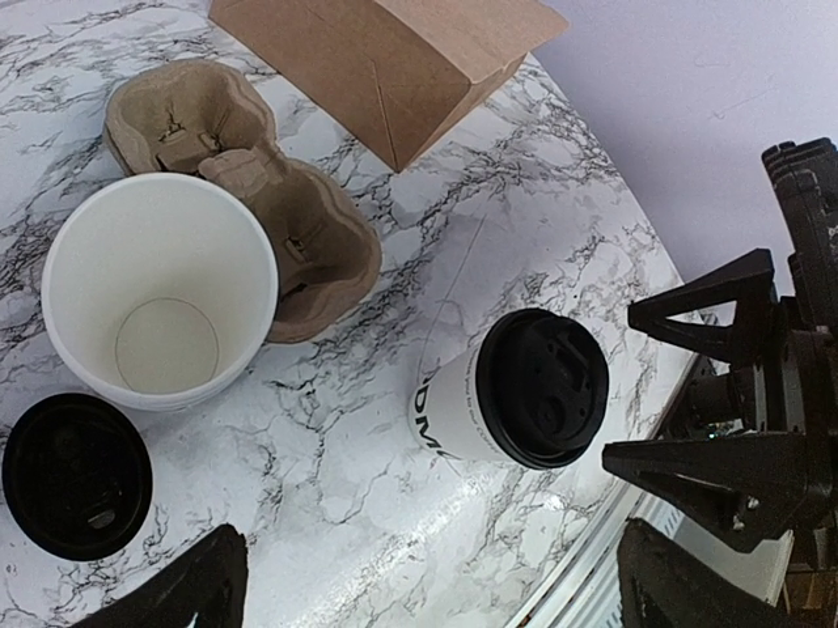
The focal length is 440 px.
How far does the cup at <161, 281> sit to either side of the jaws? left: 15.0 centimeters
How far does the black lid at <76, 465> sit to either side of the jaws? left: 19.6 centimeters
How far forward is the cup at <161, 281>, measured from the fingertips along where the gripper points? 14.4 centimeters
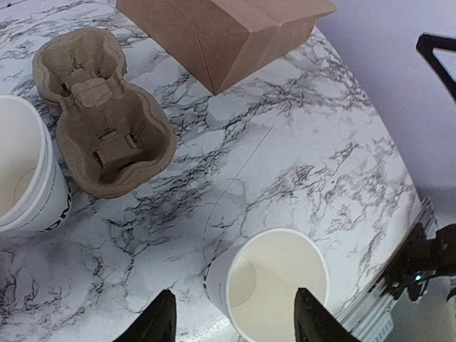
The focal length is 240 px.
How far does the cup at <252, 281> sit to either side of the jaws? right: 2.1 centimeters
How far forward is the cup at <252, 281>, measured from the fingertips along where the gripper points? 11.4 centimeters
